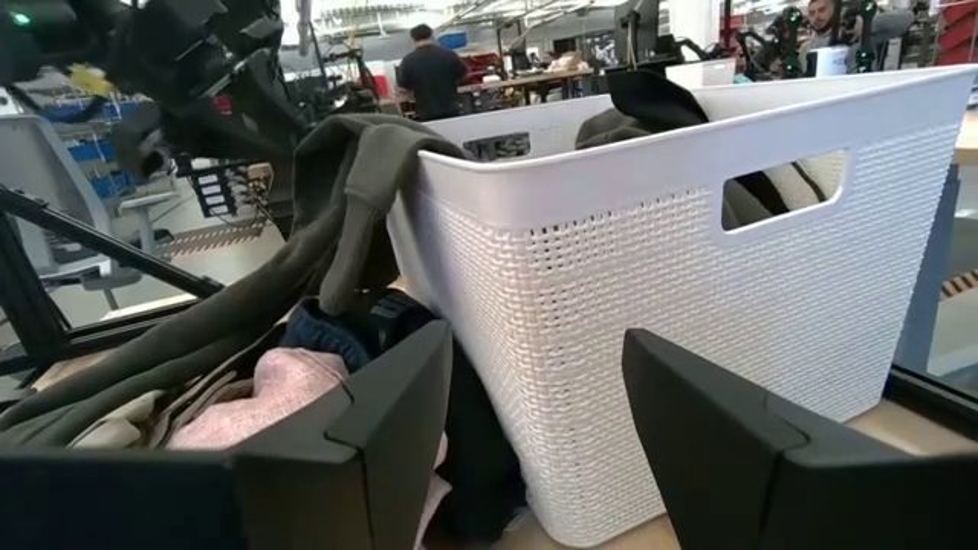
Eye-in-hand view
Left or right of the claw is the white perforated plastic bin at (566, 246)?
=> Right.
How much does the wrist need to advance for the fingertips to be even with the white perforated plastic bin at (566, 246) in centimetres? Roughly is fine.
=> 8 cm.
